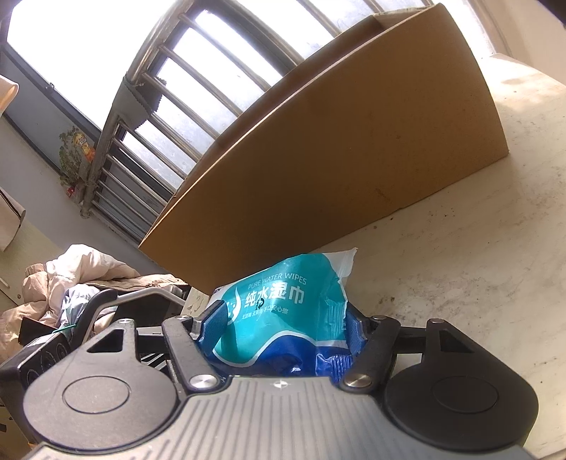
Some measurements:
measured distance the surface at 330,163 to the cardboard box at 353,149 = 1.9 centimetres
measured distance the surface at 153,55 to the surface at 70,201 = 121.2 centimetres
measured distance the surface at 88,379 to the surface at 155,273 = 169.3 centimetres
